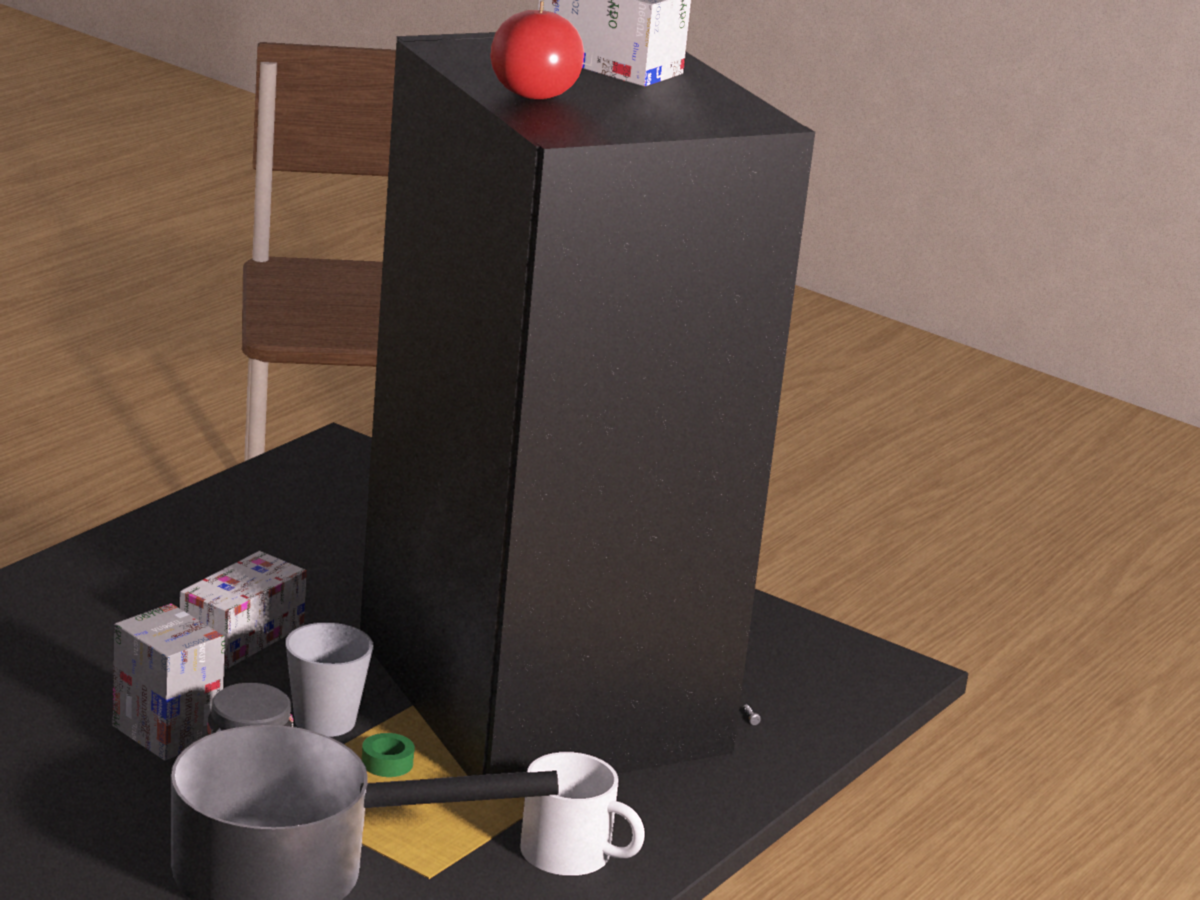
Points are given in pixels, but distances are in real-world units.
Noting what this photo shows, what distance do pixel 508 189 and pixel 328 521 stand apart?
79.1 cm

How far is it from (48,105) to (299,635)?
4.499 meters

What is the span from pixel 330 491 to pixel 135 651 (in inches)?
23.59

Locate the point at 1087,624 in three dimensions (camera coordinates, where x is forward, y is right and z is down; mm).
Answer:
(4685, 865, 310)

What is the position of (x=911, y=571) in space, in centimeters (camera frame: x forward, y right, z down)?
(481.1, 56.8, 22.1)

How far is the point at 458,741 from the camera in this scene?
251.8 cm

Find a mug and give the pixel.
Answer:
[576, 817]

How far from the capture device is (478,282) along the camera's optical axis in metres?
2.358

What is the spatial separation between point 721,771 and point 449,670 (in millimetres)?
283

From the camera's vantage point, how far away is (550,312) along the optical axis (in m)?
2.282

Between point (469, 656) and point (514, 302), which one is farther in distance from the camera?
point (469, 656)

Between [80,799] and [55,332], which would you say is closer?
[80,799]

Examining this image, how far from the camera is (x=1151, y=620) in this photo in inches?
185.91

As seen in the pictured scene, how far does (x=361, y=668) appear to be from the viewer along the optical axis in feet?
8.292

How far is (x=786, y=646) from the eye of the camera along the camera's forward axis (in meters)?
2.803

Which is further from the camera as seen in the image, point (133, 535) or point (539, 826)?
point (133, 535)

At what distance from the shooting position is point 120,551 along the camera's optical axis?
9.380ft

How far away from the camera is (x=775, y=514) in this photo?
16.327 feet
